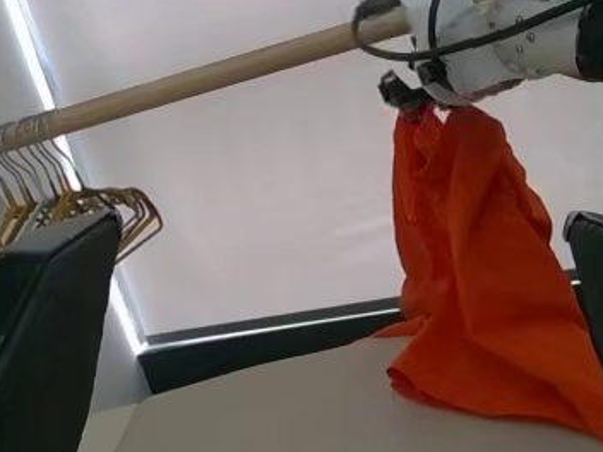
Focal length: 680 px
Of the spot at 441,261 and the spot at 0,422, the camera is farther from the spot at 441,261.
From where the picture was taken, the spot at 562,64 is about 0.410 m away.
Behind the spot at 422,158, at a greater camera distance, sits the spot at 35,160, by 0.134 m.
The spot at 526,279 has a depth from the camera of 0.568 m.
Judging by eye, the spot at 453,148 is 0.577 m from the camera.
